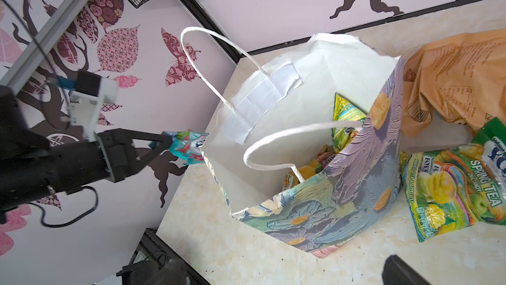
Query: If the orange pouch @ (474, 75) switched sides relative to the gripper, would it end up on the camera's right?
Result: no
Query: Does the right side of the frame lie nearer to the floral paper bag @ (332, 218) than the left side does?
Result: yes
